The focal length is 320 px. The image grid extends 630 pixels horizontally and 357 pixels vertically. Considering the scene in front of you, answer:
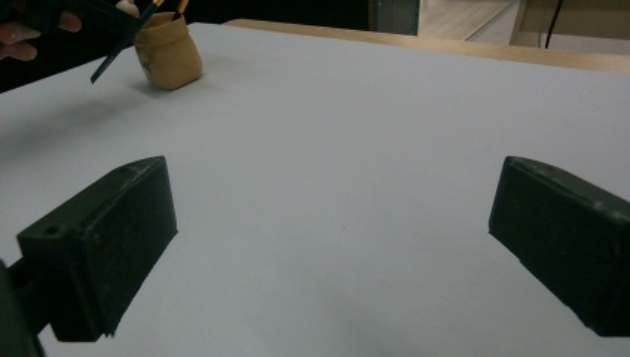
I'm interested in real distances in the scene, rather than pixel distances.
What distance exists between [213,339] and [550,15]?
61.20 inches

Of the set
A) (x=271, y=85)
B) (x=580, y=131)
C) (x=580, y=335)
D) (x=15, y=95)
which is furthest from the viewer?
(x=15, y=95)

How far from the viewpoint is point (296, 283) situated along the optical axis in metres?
0.180

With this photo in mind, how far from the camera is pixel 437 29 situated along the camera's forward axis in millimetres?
2422

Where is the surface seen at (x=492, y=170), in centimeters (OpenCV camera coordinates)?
(12.5, -0.6, 22.4)

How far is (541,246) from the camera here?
76 millimetres

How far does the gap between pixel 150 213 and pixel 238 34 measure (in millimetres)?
566

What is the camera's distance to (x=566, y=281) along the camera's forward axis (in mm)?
69

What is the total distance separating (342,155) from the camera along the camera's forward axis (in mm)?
263

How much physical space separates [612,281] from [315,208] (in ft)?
0.559

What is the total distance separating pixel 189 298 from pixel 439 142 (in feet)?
0.690

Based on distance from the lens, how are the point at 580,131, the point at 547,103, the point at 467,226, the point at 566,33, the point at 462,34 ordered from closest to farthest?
the point at 467,226 → the point at 580,131 → the point at 547,103 → the point at 566,33 → the point at 462,34

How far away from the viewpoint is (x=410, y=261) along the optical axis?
0.180 metres

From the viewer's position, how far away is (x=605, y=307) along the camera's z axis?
61mm

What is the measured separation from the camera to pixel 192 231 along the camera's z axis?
8.75 inches

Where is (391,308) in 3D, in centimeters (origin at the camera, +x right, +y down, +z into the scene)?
(3.9, 6.5, 16.1)

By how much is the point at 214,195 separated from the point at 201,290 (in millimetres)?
82

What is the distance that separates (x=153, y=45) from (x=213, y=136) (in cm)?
16.4

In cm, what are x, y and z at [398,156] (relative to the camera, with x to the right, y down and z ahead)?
(6.6, -1.7, 25.0)

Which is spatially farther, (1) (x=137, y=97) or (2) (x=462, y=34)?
(2) (x=462, y=34)

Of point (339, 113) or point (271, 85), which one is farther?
point (271, 85)

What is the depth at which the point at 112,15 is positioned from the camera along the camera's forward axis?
0.325 metres

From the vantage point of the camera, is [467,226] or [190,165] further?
[190,165]
